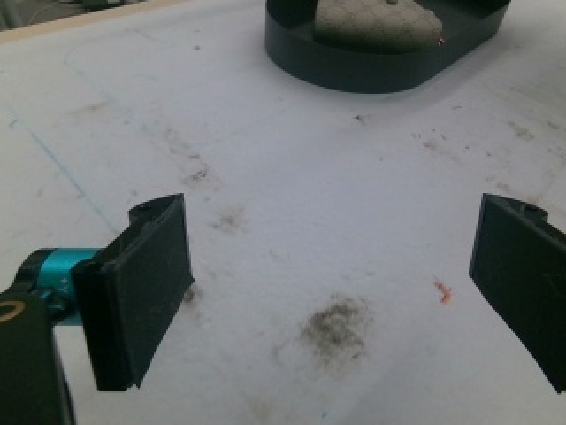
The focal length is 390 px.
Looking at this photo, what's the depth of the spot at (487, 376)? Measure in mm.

about 149 millimeters

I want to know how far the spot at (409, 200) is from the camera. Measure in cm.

about 21.5 centimeters

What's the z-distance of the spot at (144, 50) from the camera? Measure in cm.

about 32.1 centimeters

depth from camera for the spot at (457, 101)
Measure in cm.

about 29.3 centimeters

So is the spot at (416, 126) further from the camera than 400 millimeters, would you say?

no

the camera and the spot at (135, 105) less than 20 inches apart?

yes

